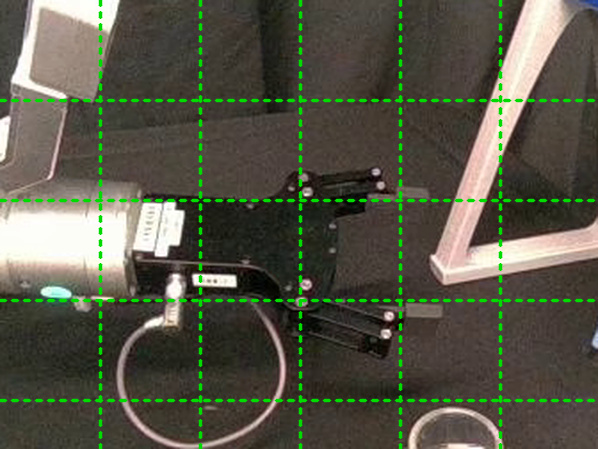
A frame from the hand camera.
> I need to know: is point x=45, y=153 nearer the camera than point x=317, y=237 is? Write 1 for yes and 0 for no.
1
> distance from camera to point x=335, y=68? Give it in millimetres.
I'd say 791 millimeters.
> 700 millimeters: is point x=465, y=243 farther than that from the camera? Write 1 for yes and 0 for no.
0
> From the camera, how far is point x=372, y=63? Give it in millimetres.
I'd estimate 794 millimeters.
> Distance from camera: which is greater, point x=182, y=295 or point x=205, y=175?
Point x=205, y=175 is more distant.
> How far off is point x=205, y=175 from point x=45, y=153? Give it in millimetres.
Close to 383 millimeters.
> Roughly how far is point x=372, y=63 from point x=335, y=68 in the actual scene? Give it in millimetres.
Around 43 millimeters.
